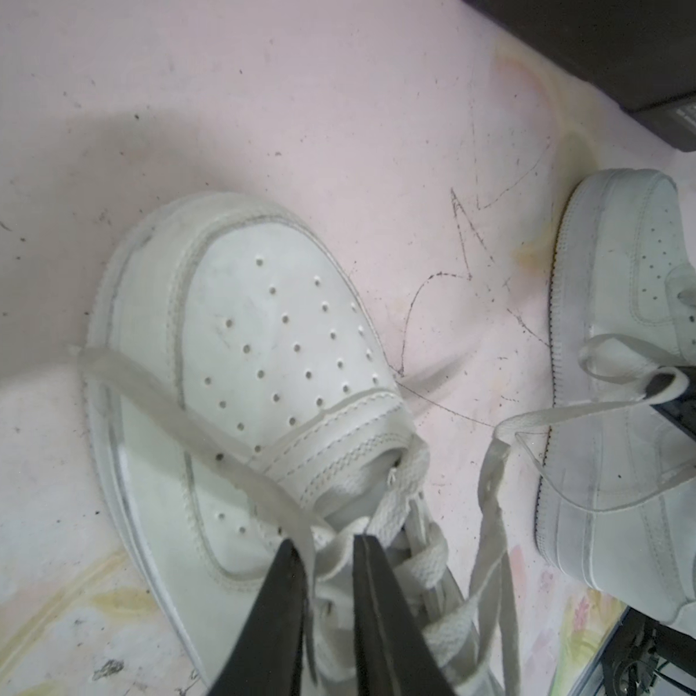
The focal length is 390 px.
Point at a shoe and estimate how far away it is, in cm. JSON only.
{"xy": [253, 436], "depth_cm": 10.7}
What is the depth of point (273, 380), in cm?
10.8
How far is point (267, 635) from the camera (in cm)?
6.5
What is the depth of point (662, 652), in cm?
40.0
